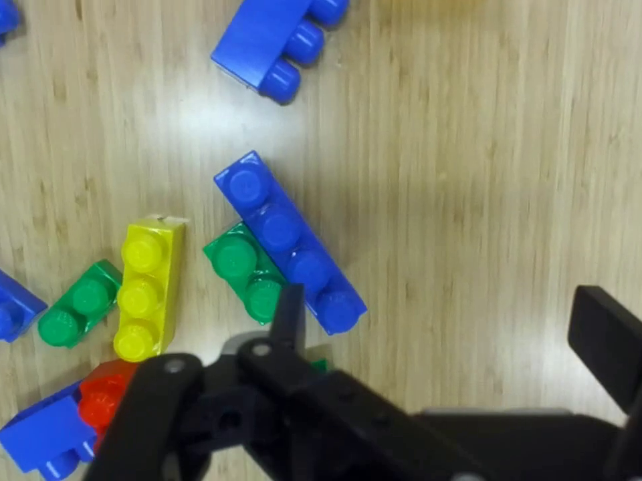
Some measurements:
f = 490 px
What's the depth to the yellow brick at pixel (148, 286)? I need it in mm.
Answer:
325 millimeters
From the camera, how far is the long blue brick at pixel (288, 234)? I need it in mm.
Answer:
286 millimeters
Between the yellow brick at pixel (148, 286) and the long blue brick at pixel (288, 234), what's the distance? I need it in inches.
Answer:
4 inches
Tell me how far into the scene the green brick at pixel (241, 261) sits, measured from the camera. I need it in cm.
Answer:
29 centimeters
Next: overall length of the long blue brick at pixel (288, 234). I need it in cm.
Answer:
12 centimeters
